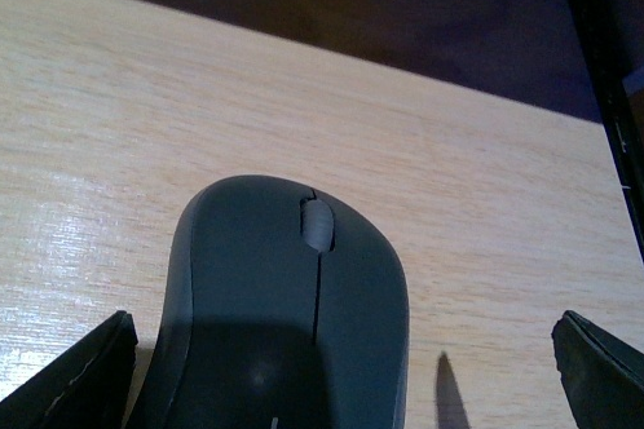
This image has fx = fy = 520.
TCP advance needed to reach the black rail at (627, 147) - 12.6 centimeters
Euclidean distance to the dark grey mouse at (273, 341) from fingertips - 1.5 centimeters
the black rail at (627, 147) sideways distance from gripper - 13.1 centimeters right
